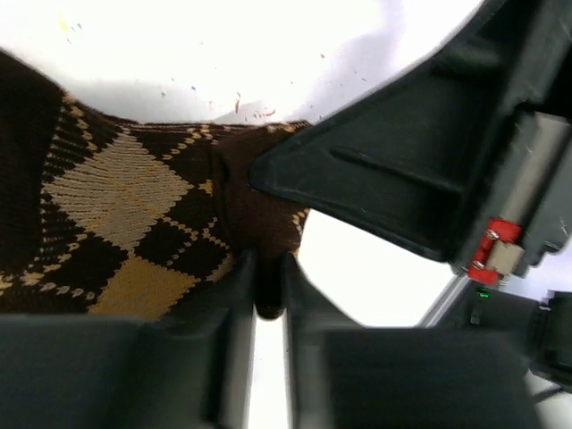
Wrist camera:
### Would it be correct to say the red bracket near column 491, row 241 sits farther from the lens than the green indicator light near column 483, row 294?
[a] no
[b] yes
[a] no

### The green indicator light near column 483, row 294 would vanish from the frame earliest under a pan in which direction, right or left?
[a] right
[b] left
[b] left

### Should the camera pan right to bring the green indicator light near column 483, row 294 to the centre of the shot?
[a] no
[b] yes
[b] yes

